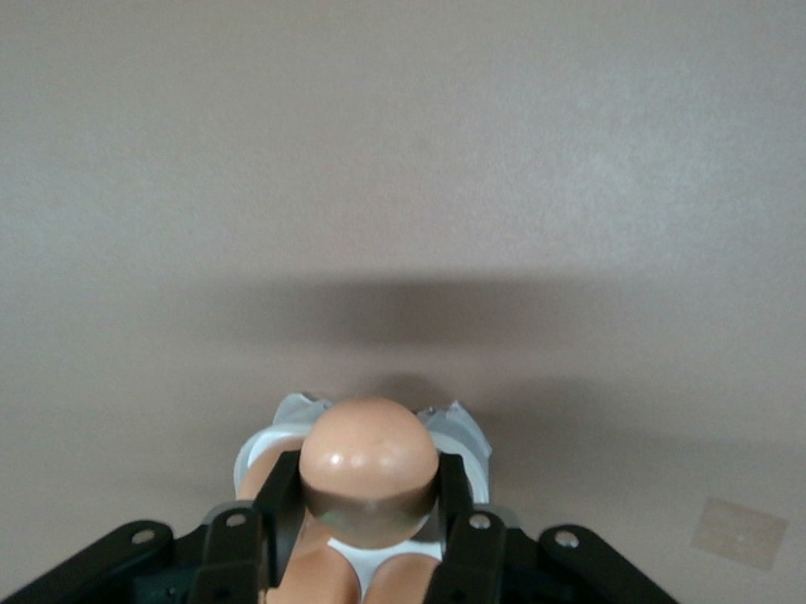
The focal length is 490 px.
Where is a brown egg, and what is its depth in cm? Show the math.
Pixel: (368, 459)
Endpoints: (368, 399), (368, 548)
Size in pixels = 548 - 399 = 149 px
Actual size ≈ 4.3 cm
Distance from the camera = focal length · actual size / size in pixels = 490 · 4.3 / 149 = 14.1 cm
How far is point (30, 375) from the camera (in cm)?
25.5
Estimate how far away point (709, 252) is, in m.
0.180
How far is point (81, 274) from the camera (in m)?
0.240
